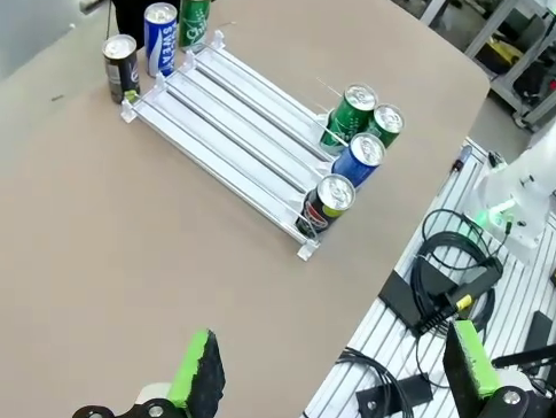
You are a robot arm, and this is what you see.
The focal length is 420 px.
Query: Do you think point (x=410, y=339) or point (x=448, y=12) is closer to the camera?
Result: point (x=410, y=339)
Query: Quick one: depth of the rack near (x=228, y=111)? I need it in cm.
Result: 69
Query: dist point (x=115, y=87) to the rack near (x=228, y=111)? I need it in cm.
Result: 20
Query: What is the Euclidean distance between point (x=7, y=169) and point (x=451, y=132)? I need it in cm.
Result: 83
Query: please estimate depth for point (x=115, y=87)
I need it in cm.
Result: 62
